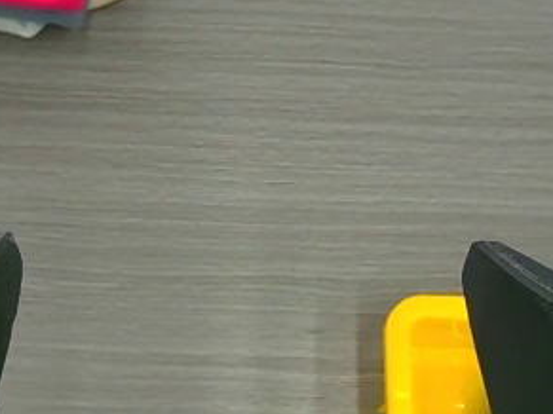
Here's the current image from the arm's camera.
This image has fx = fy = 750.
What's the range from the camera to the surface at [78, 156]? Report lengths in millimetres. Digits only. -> 455
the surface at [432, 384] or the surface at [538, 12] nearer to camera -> surface at [432, 384]
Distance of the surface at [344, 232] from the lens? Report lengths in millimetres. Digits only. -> 443
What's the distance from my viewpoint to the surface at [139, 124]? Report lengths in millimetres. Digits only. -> 464
